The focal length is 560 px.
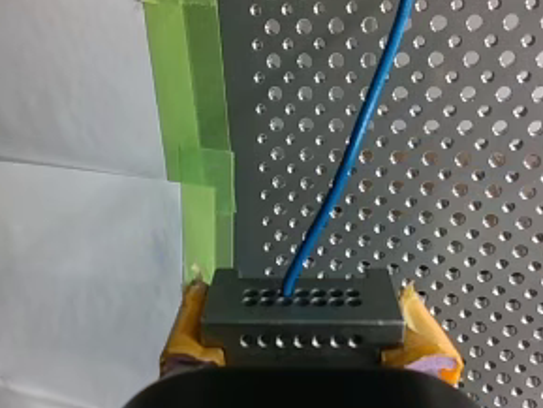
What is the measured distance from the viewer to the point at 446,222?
369 mm

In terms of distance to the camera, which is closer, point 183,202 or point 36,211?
point 183,202

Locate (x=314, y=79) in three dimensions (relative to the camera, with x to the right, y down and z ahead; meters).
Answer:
(0.027, -0.078, 0.361)

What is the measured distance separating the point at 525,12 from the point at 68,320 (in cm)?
42.6

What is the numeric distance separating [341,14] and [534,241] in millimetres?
189

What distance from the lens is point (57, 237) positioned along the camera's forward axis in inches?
18.39

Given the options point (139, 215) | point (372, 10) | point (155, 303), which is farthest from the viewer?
point (155, 303)

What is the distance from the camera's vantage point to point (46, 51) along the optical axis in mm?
407

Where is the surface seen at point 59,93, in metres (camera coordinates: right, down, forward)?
(-0.151, -0.079, 0.416)

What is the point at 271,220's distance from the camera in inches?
15.88

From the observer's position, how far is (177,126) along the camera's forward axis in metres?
0.397

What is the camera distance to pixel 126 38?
15.18 inches

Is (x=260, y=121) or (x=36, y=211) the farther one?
(x=36, y=211)

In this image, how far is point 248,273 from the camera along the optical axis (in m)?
0.424

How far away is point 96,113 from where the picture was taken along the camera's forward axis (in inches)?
16.23

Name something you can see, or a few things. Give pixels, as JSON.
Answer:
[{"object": "grey metal connector", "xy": [303, 311]}]

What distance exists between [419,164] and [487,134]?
0.044 metres
